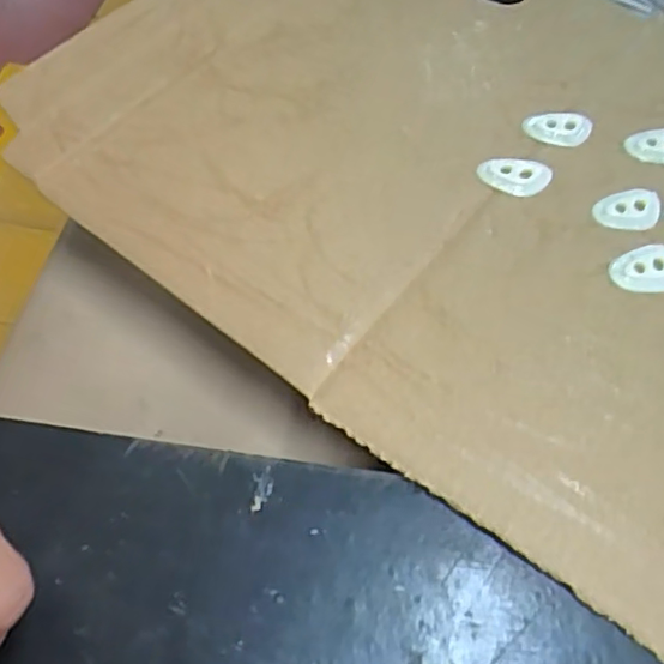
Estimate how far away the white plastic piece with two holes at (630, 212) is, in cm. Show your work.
Endpoints: (591, 209), (661, 209)
Actual size ≈ 2.4 cm
Size in the image = 661 − 591 = 70 px
Focal length ≈ 710 px
Distance = focal length × actual size ÷ size in the image = 710 × 2.4 ÷ 70 = 24.3 cm
